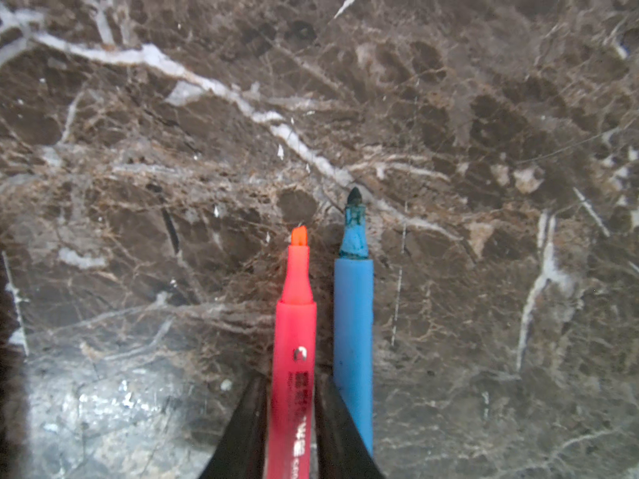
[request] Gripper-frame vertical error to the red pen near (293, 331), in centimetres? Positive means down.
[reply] -2.1
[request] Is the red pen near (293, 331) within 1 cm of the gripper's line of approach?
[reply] No
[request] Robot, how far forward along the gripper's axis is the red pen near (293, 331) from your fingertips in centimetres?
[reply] 0.5
